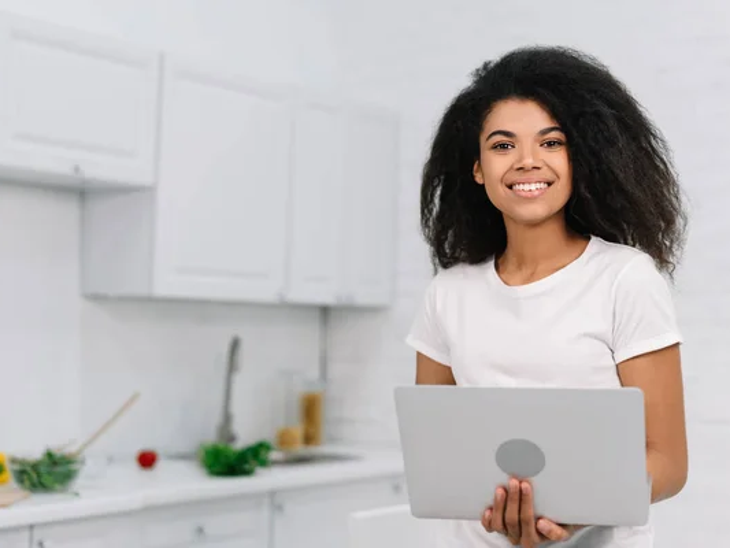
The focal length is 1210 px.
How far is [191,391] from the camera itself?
4195mm

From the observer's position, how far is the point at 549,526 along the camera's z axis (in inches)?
68.6

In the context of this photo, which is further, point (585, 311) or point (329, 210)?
point (329, 210)

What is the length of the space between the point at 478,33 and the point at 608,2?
0.52 metres

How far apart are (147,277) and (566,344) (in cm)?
202

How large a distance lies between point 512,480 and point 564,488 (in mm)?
75

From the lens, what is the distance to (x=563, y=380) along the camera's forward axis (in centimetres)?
187

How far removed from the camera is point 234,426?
14.2ft

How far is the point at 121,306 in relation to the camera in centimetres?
396

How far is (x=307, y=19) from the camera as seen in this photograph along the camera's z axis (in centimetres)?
467

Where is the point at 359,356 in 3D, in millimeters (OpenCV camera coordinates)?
(-21, 319, 4637)

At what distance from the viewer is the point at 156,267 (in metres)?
3.63

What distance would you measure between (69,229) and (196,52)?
2.74ft

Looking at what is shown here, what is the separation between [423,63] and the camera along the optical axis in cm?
454

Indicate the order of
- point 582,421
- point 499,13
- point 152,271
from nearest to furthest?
point 582,421
point 152,271
point 499,13

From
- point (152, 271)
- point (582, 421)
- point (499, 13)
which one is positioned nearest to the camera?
point (582, 421)

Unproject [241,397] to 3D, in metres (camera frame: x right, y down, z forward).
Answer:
(-0.45, 0.45, 4.38)

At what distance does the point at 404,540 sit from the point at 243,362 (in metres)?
2.08

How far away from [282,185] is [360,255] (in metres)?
0.48

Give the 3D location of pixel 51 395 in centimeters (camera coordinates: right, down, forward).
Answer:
(-98, 38, 374)

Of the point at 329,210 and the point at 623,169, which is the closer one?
the point at 623,169

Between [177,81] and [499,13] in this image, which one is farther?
[499,13]

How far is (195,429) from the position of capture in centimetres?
421
